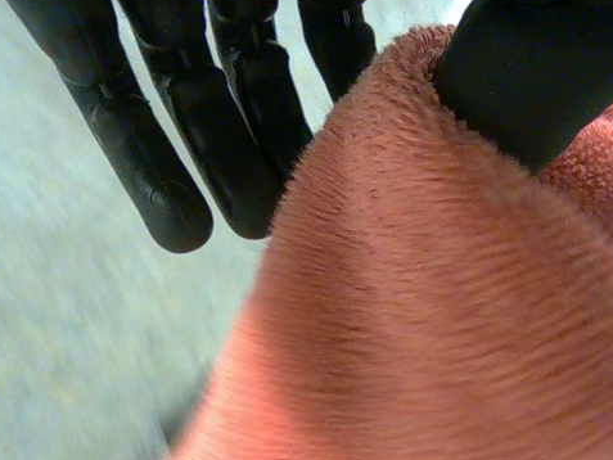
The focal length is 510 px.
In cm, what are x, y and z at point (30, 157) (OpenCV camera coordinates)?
(-32.5, -8.6, 59.9)

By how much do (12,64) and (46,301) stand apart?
0.922ft

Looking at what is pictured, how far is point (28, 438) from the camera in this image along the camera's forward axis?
0.578m

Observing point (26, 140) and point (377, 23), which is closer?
point (26, 140)

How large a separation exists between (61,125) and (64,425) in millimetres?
361

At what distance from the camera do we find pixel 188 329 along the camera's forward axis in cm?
66.5

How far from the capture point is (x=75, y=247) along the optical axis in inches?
24.14

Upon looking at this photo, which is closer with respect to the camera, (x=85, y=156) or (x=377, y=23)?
(x=85, y=156)

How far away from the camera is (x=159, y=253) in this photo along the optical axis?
0.656m

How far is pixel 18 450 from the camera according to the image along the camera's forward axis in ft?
1.880

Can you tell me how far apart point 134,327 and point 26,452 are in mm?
181

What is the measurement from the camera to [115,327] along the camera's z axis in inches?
24.68

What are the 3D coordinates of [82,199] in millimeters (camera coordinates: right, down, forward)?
(-273, -37, 621)

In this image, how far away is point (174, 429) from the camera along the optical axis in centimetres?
64.7

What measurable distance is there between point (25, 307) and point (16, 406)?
11.3 cm

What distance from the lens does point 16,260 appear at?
23.06 inches

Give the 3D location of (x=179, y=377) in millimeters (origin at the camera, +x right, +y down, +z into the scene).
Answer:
(-166, 192, 655)

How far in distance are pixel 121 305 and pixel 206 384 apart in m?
0.154

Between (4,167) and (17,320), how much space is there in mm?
177

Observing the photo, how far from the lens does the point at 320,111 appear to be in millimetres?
773
